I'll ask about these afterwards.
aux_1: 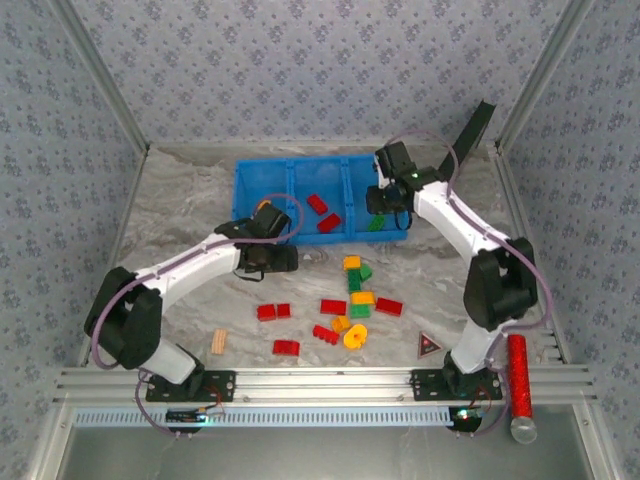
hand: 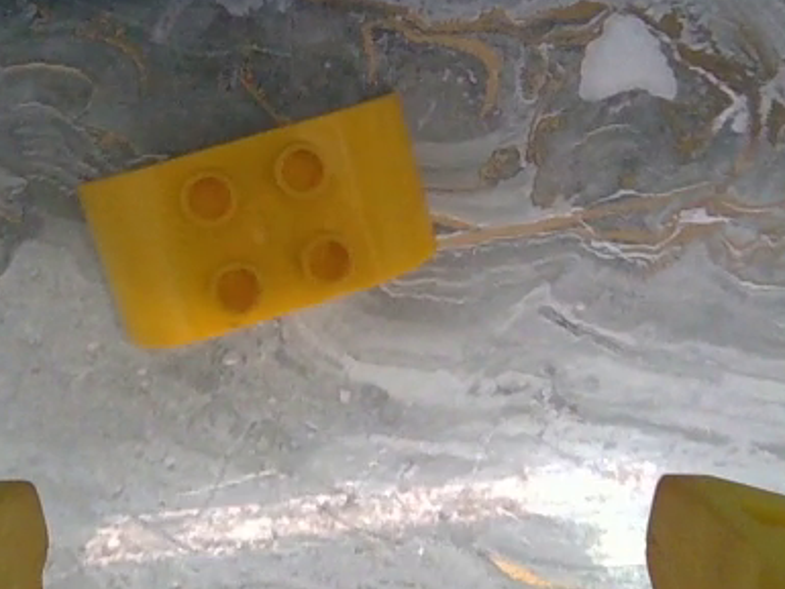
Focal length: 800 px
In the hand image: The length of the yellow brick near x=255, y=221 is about 59mm.
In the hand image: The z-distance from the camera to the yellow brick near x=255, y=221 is 137mm.
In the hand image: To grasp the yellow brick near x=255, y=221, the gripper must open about 31mm.
